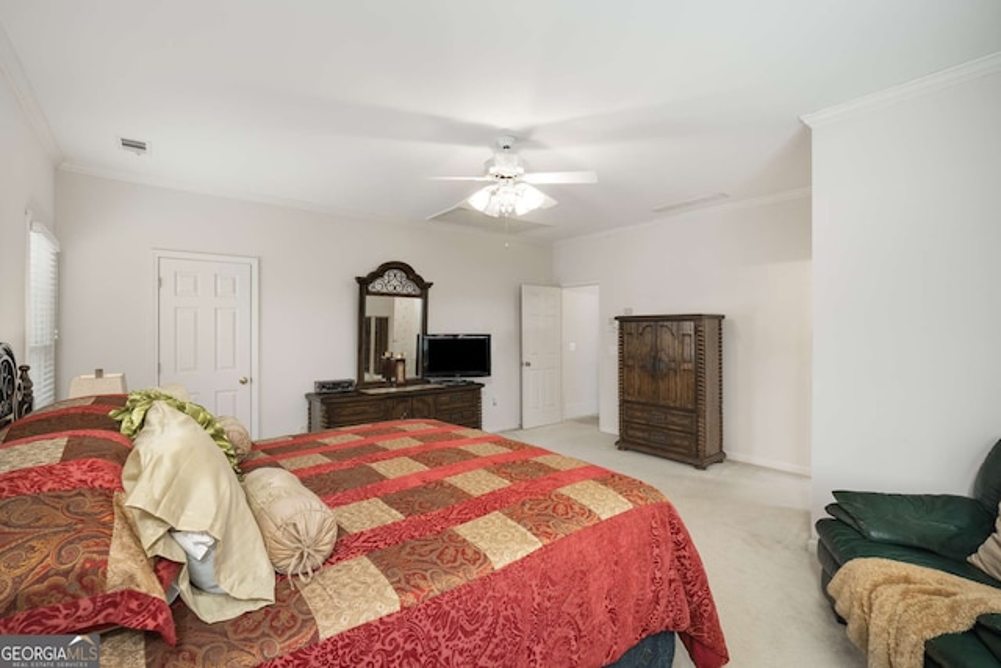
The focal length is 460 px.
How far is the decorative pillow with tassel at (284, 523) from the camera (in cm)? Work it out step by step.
Endpoints: (264, 466), (306, 580)
Actual size ≈ 32.5 cm
Apparent size = √((306 − 264)² + (580 − 466)²) = 121 px
Depth = focal length × actual size ÷ apparent size = 460 × 32.5 ÷ 121 = 123.6 cm
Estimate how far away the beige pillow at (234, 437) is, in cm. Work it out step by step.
Endpoints: (224, 415), (247, 458)
Actual size ≈ 23.4 cm
Apparent size = √((247 − 224)² + (458 − 415)²) = 49 px
Depth = focal length × actual size ÷ apparent size = 460 × 23.4 ÷ 49 = 219.7 cm
